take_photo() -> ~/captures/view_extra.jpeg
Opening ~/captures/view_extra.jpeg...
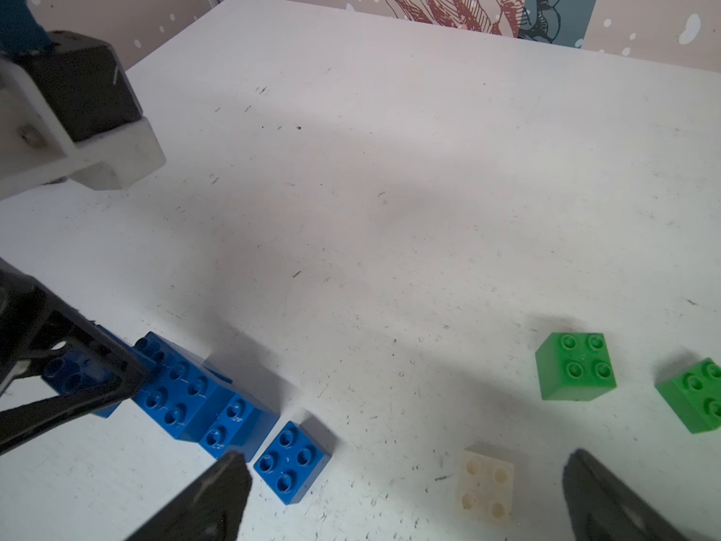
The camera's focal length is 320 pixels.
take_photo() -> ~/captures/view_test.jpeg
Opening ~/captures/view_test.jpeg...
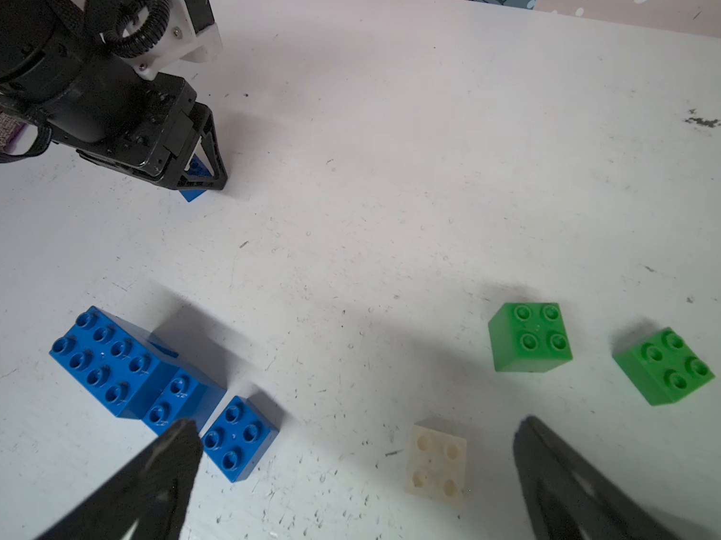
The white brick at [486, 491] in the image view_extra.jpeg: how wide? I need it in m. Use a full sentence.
The span of the white brick at [486, 491] in the image view_extra.jpeg from edge to edge is 0.032 m.
